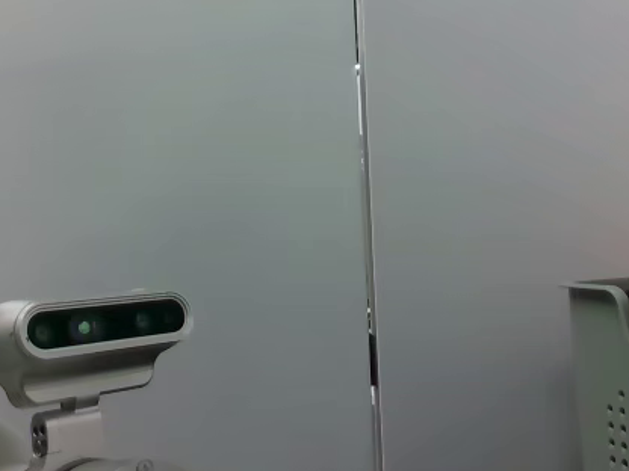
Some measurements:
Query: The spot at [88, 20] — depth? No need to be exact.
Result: 0.70 meters
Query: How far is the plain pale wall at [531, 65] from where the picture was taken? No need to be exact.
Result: 0.74 meters
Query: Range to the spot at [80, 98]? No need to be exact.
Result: 0.70 meters
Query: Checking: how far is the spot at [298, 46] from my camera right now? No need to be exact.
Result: 0.72 meters
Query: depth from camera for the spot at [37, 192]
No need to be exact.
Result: 0.70 meters
